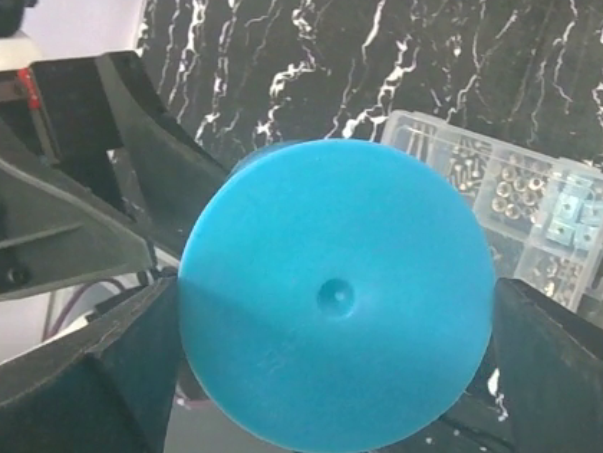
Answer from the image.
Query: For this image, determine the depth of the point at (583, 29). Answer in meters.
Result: approx. 0.476 m
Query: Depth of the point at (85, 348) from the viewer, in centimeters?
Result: approx. 10.0 cm
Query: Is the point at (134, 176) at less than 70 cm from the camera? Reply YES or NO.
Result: YES
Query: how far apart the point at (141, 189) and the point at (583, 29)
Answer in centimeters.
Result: approx. 36.4 cm
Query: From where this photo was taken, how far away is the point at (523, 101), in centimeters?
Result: approx. 50.8 cm
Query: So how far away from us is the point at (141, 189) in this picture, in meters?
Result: approx. 0.344 m
